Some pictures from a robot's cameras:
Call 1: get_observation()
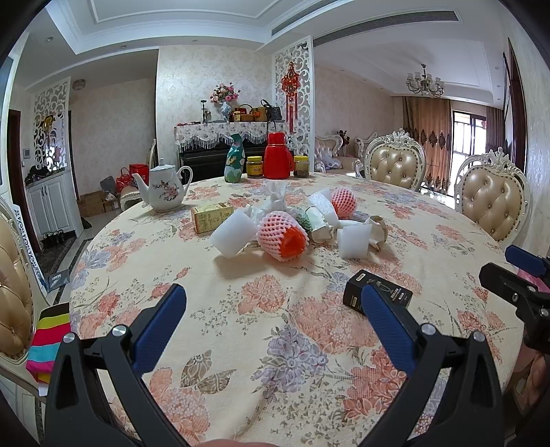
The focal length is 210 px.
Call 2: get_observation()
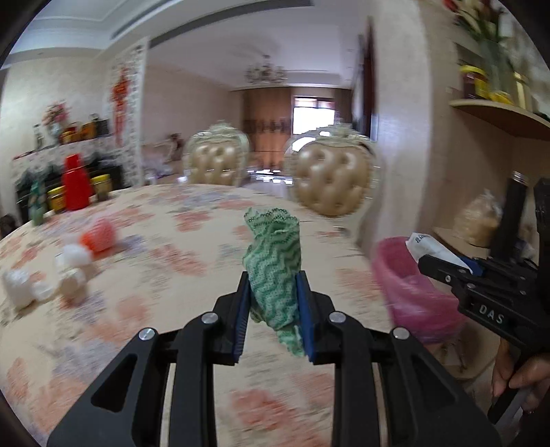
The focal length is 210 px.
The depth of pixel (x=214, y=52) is 269.3 centimetres.
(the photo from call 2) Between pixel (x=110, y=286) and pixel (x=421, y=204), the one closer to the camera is pixel (x=110, y=286).
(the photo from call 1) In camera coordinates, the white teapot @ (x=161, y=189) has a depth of 57.7 centimetres.
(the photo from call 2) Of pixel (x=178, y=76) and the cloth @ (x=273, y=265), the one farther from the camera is pixel (x=178, y=76).
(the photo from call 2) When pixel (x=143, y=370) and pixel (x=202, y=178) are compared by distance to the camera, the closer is pixel (x=143, y=370).
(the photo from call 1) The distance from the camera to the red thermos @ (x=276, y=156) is 100.4 centimetres.
